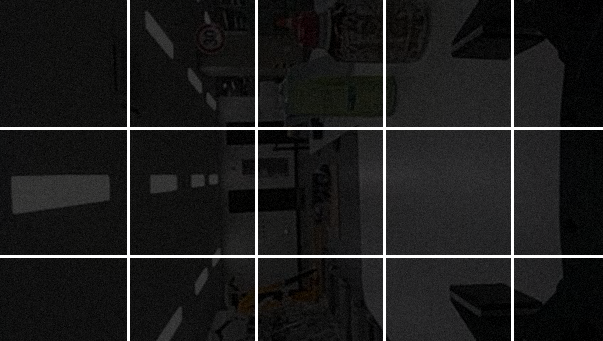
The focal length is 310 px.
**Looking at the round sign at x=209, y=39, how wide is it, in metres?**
0.45 m

